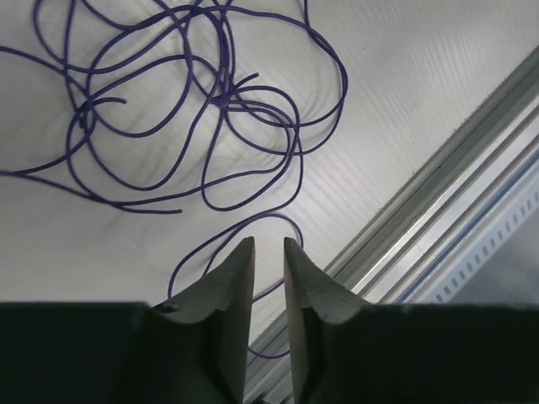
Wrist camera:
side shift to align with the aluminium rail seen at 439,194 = right 14.9 centimeters
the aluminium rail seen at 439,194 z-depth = 26.4 centimeters
